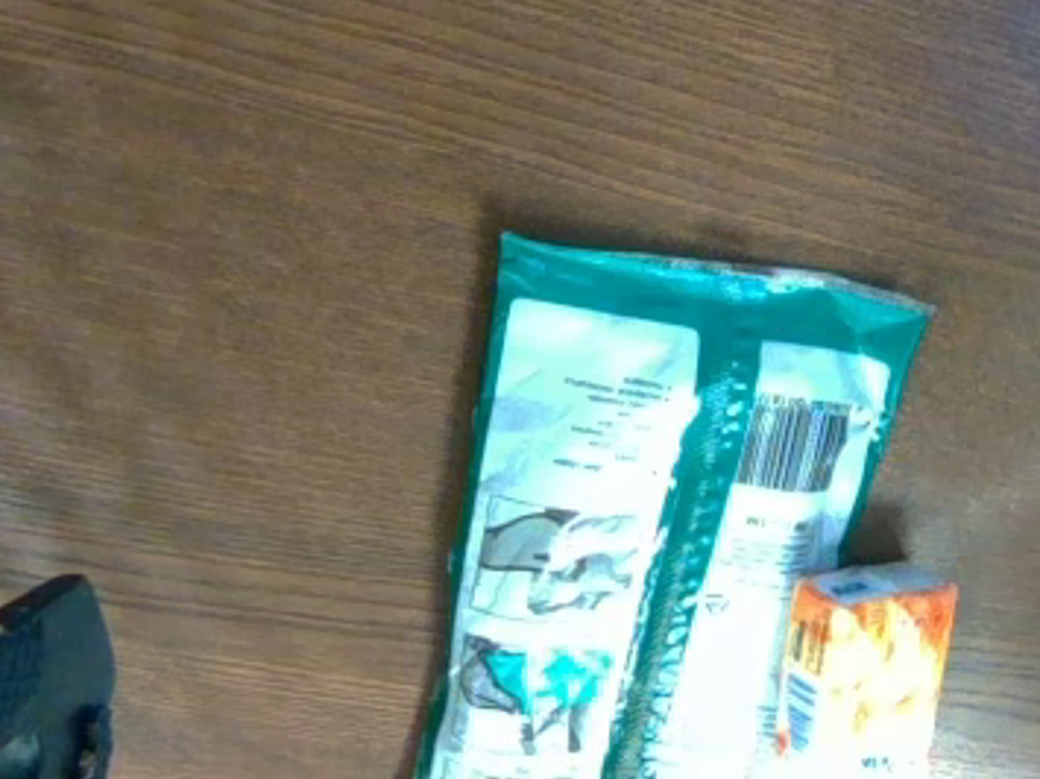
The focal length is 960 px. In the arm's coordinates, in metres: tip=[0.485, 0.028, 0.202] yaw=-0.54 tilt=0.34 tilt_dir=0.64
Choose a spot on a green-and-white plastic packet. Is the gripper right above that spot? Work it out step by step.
Green-and-white plastic packet: at (692, 379)
Spot straight below the gripper: (506, 308)
Error right in the picture ≈ 0.058 m
Error up in the picture ≈ -0.022 m
Picture right, in the arm's axes = (cos(yaw), sin(yaw)) = (cos(-0.54), sin(-0.54)) = (0.858, -0.514)
Picture up, in the arm's axes = (-sin(yaw), cos(yaw)) = (0.514, 0.858)
Move = error right · picture right + error up · picture up = 0.058 · (0.858, -0.514) + (-0.022) · (0.514, 0.858) = (0.038, -0.049) m
Target = tip + move = (0.485, 0.028) + (0.038, -0.049) = (0.523, -0.021) m
Distance to move = √(0.038² + (-0.049)²) = 0.062 m
Lined up (within 0.02 m)? 0.062 ≥ 0.02, so no
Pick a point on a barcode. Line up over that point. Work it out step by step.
Barcode: at (798, 429)
Spot straight below the gripper: (506, 308)
Error right in the picture ≈ 0.094 m
Error up in the picture ≈ -0.039 m
Picture right, in the arm's axes = (cos(yaw), sin(yaw)) = (cos(-0.54), sin(-0.54)) = (0.858, -0.514)
Picture up, in the arm's axes = (-sin(yaw), cos(yaw)) = (0.514, 0.858)
Move = error right · picture right + error up · picture up = 0.094 · (0.858, -0.514) + (-0.039) · (0.514, 0.858) = (0.061, -0.082) m
Target = tip + move = (0.485, 0.028) + (0.061, -0.082) = (0.546, -0.054) m
Distance to move = √(0.061² + (-0.082)²) = 0.102 m
Lined up before the move (within 0.02 m)? 0.102 ≥ 0.02, so no
